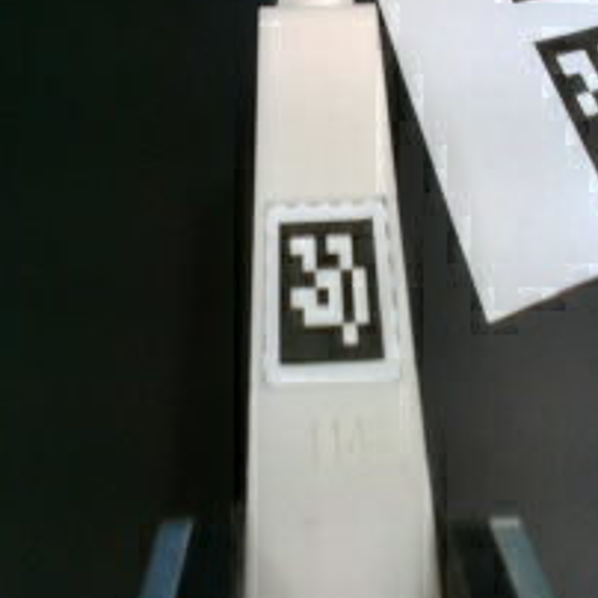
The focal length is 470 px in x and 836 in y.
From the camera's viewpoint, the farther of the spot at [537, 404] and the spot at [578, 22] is the spot at [578, 22].
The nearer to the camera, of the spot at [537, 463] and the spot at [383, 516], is the spot at [383, 516].
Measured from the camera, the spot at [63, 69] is 0.158m away.
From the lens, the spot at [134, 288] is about 0.129m away.
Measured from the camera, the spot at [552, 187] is 0.147m away.
